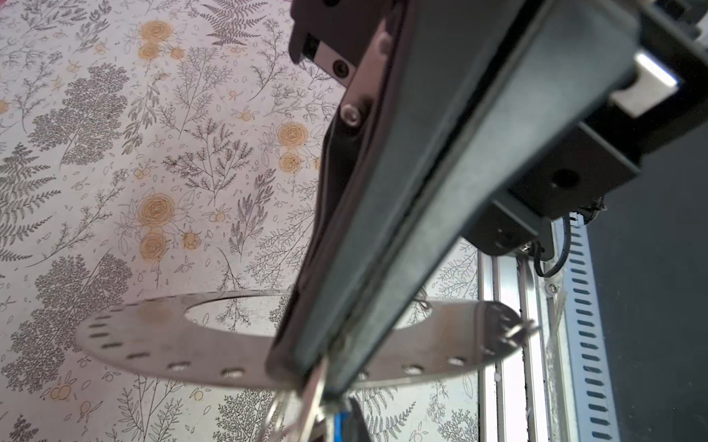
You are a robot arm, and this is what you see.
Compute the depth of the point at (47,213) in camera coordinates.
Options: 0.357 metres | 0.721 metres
0.357 metres
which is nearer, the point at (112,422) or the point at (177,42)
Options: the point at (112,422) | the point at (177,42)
the point at (112,422)
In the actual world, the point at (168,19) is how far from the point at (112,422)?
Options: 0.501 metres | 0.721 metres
0.501 metres
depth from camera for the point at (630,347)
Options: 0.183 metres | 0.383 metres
0.383 metres
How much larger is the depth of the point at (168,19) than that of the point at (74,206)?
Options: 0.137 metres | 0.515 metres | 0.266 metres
0.137 metres
